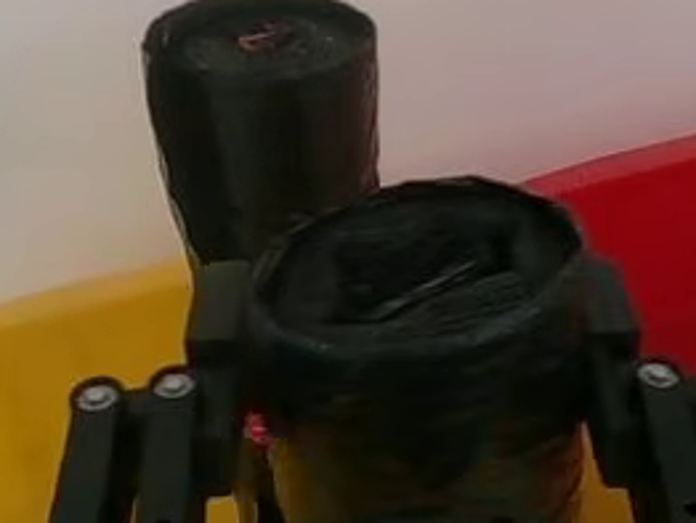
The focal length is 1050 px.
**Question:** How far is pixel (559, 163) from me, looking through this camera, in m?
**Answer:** 0.390m.

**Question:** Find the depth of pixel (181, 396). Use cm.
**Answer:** 15.4cm.

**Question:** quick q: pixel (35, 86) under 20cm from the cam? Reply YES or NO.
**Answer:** NO.

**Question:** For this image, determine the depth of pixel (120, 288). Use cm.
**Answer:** 32.5cm.

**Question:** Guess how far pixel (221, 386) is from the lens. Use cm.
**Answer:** 15.7cm.

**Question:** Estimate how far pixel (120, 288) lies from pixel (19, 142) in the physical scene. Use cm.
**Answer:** 5.5cm.

